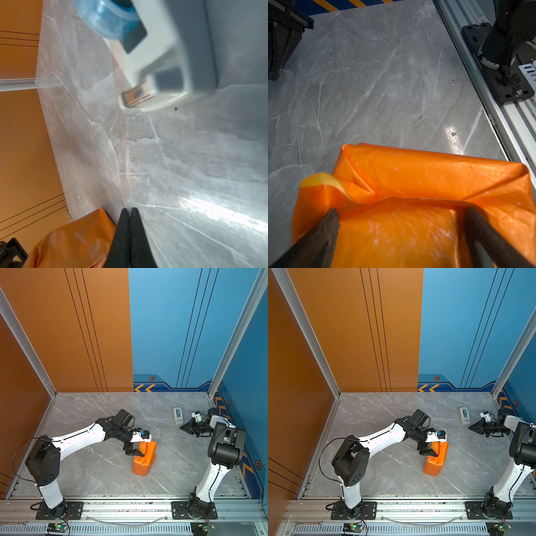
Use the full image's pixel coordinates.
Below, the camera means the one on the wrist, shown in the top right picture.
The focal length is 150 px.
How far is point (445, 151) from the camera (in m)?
0.246
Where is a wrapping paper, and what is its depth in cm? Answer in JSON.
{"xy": [425, 176], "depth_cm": 11.1}
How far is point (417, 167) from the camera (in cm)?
11.2
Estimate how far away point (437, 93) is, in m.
0.289
